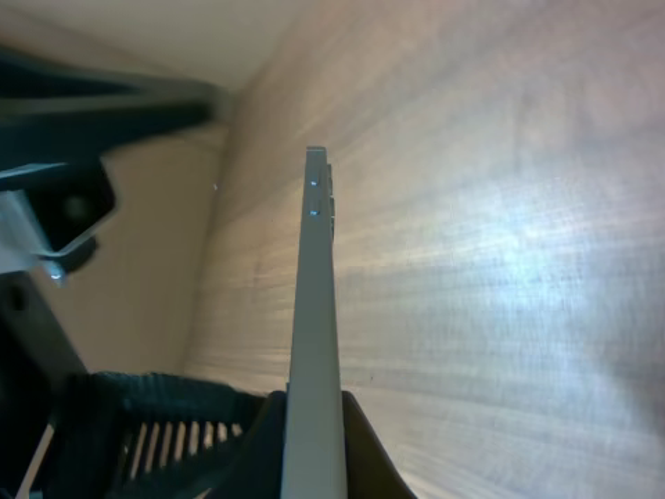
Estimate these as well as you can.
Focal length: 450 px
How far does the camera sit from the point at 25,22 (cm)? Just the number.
68.2
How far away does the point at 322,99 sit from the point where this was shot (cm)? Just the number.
52.6
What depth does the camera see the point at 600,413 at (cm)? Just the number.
20.1
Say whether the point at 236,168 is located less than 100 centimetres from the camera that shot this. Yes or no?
Yes
